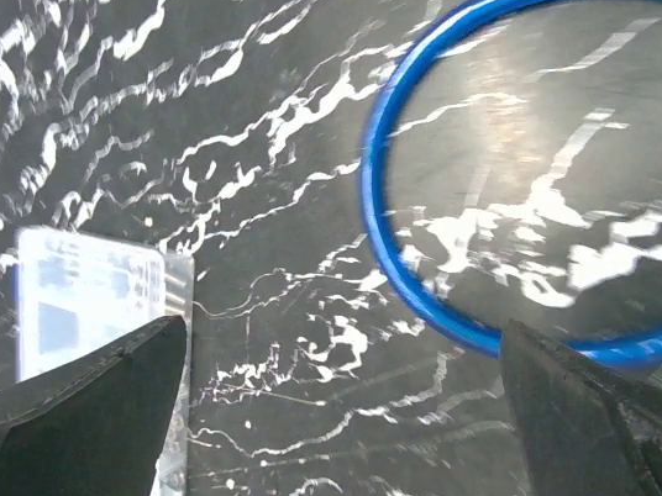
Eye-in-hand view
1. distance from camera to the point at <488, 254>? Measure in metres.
0.260 metres
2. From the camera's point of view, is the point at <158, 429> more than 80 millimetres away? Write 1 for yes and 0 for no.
1
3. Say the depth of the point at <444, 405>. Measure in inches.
10.9 inches
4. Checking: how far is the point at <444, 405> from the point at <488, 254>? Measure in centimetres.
8.3 centimetres
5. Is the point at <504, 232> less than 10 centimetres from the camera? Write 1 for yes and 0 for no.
0
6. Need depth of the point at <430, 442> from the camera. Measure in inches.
11.1 inches
